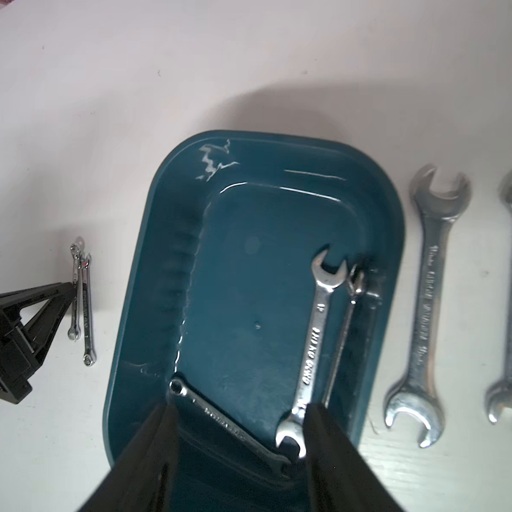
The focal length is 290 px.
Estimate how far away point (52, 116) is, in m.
0.35
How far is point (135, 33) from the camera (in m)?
0.31
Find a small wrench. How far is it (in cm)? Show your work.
Location: (328, 281)
Edge pixels: (290, 437), (328, 272)
Size in the image = sqrt((328 - 290)^2 + (437 - 272)^2) = 169 px
Real size ≈ 12.2 cm
Depth = focal length * real size / size in the image = 290 * 12.2 / 169 = 20.9 cm
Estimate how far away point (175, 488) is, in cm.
21.6
